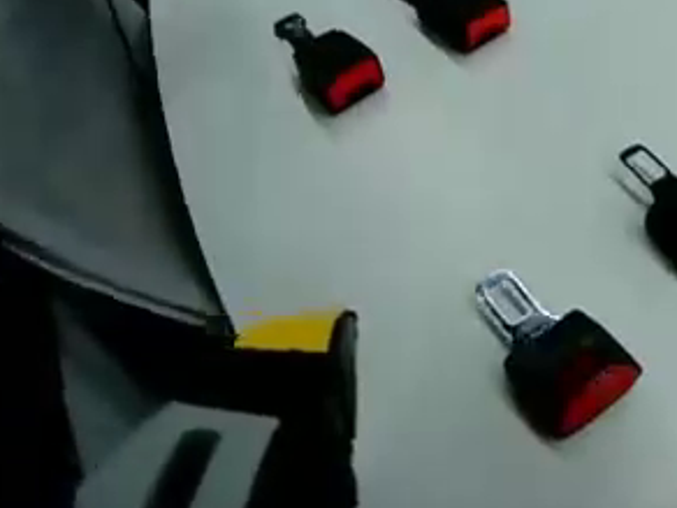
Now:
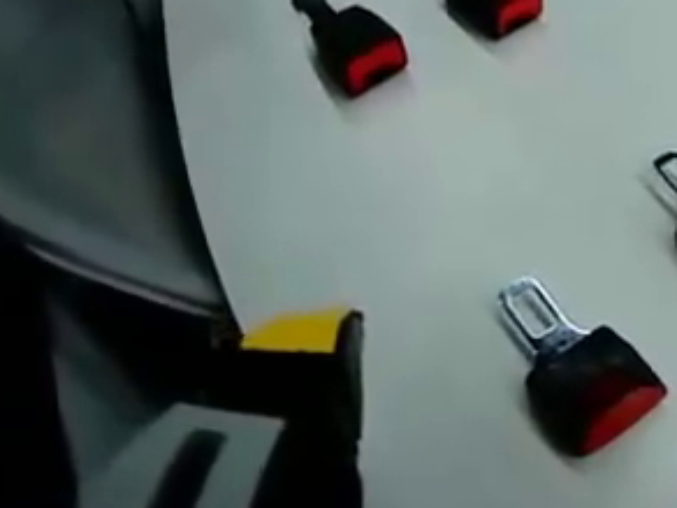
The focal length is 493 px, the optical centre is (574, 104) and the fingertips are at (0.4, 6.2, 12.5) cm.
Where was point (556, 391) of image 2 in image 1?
[534, 375]
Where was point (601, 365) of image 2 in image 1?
[574, 347]
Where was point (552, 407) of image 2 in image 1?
[531, 390]
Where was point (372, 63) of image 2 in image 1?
[351, 82]
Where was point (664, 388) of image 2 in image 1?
[638, 367]
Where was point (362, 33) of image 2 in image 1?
[341, 55]
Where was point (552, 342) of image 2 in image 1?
[527, 328]
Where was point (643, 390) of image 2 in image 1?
[617, 370]
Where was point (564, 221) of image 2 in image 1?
[536, 216]
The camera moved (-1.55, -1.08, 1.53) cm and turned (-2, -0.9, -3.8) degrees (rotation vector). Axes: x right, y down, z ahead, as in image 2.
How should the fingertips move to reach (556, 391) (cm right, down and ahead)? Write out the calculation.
Match in image 1: (534, 375)
Lens distortion: too large to triangulate
Estimated depth: about 18.0 cm
Right of the camera: about -0.8 cm
Down from the camera: about 12.0 cm
Offset = (right, down, depth) - fingertips = (-0.8, 12.0, 18.0) - (0.4, 6.2, 12.5) = (-1.2, 5.8, 5.5) cm
Between the fingers? no
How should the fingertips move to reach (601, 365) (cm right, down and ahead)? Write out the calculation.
Match in image 1: (574, 347)
Lens distortion: too large to triangulate
Estimated depth: about 18.6 cm
Right of the camera: about 1.1 cm
Down from the camera: about 11.0 cm
Offset = (right, down, depth) - fingertips = (1.1, 11.0, 18.6) - (0.4, 6.2, 12.5) = (0.7, 4.8, 6.1) cm
Between the fingers? no
